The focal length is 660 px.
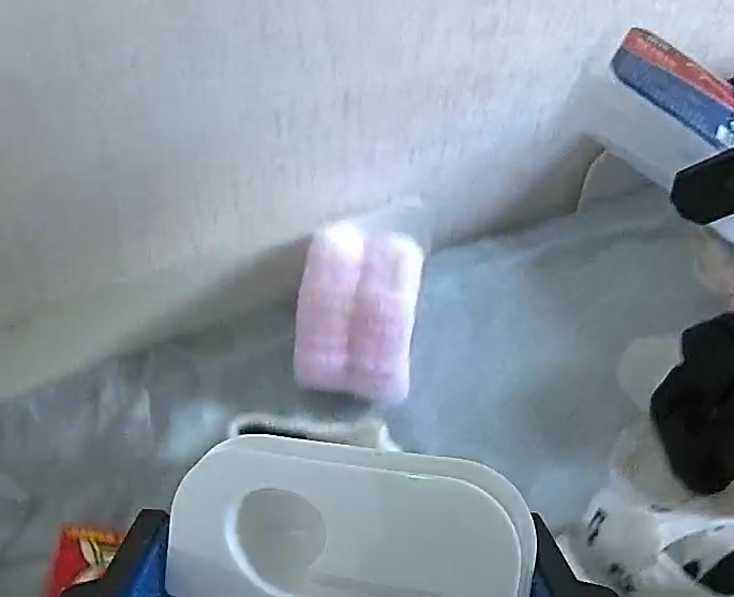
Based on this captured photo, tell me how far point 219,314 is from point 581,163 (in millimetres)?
213

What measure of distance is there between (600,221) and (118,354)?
0.282m

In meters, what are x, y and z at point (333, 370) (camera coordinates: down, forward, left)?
(0.031, 0.279, 0.014)

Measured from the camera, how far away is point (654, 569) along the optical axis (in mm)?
212

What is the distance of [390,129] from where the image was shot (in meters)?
0.293

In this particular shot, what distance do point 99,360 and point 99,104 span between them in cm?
14.1

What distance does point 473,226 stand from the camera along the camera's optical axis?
0.353 m

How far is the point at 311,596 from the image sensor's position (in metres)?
0.098

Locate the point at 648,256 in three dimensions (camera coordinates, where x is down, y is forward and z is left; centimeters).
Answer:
(-2.9, 37.4, -17.1)

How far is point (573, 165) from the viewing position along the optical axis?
0.346 metres

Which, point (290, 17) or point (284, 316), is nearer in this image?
point (290, 17)

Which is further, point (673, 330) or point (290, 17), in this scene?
point (673, 330)

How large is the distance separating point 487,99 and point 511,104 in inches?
0.56

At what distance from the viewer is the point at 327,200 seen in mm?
308

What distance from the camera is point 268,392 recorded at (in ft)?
1.009

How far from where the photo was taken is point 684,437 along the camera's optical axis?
272 mm

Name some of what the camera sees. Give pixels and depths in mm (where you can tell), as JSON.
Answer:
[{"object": "floss box", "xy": [674, 99], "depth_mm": 213}, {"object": "pink fluffy band", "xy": [358, 313]}, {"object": "black sock", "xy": [717, 404], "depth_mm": 265}]
